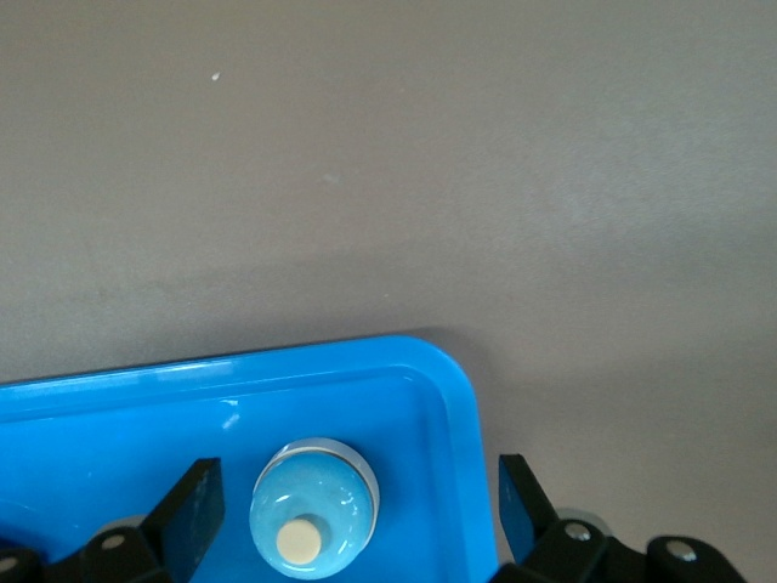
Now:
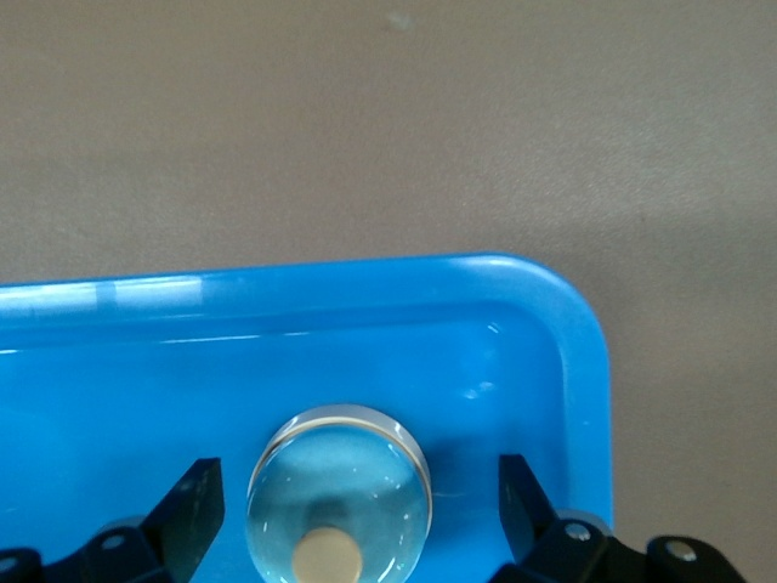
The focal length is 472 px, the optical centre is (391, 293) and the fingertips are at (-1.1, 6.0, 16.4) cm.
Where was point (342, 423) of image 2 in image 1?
[314, 451]
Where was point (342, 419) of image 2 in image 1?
[314, 448]
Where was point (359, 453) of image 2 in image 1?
[323, 471]
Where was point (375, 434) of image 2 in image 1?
[334, 457]
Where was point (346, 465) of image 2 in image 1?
[314, 479]
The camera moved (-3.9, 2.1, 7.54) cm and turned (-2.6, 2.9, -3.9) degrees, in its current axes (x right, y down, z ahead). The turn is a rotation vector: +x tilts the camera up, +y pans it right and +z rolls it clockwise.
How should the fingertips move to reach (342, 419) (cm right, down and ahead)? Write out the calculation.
In image 1: (314, 448)
Lens distortion: small
Corrected for the turn = (314, 448) rotated by (2.6, -2.9, 3.9) degrees = (281, 420)
Parallax in x = 281 - 342 = -61 px
Pixels from centre = 281 - 391 = -110 px
Depth = (focal length · move right - pixels from centre · move ahead) / parallax = (472 · (-3.9) - (-110) · 7.54) / (-61) = (-1840.8 - (-829.4)) / (-61) = -1011.4 / (-61) = 16.6 cm
Right of the camera = (x - centre x) · depth / focal length = (342 - 391) · 16.6 / 472 = -1.7 cm
Down from the camera = (y - centre y) · depth / focal length = (419 - 293) · 16.6 / 472 = 4.4 cm
Offset = (right, down, depth) - fingertips = (-1.7, 4.4, 16.6) - (-1.1, 6.0, 16.4) = (-0.6, -1.6, 0.2) cm
Between the fingers? maybe
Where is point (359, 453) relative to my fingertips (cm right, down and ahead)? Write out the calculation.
In image 1: (323, 471)
Lens distortion: small
Corrected for the turn = (323, 471) rotated by (2.6, -2.9, 3.9) degrees = (288, 443)
Parallax in x = 288 - 359 = -71 px
Pixels from centre = 288 - 391 = -103 px
Depth = (focal length · move right - pixels from centre · move ahead) / parallax = (472 · (-3.9) - (-103) · 7.54) / (-71) = (-1840.8 - (-776.62)) / (-71) = -1064.18 / (-71) = 15.0 cm
Right of the camera = (x - centre x) · depth / focal length = (359 - 391) · 15.0 / 472 = -1.0 cm
Down from the camera = (y - centre y) · depth / focal length = (453 - 293) · 15.0 / 472 = 5.1 cm
Offset = (right, down, depth) - fingertips = (-1.0, 5.1, 15.0) - (-1.1, 6.0, 16.4) = (0.1, -0.9, -1.4) cm
Between the fingers? maybe
